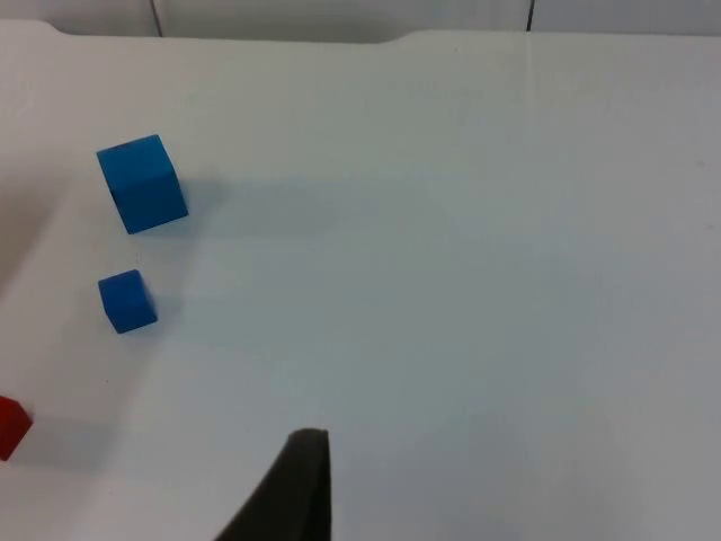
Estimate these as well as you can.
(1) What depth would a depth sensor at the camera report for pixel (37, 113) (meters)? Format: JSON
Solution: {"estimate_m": 0.654}
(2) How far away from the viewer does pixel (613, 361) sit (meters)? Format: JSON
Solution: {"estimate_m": 0.452}
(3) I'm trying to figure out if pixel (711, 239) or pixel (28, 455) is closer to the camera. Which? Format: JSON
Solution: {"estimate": "pixel (28, 455)"}
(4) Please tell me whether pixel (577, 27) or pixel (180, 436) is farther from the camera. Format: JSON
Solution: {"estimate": "pixel (577, 27)"}
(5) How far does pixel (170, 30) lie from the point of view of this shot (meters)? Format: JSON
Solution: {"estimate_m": 0.761}
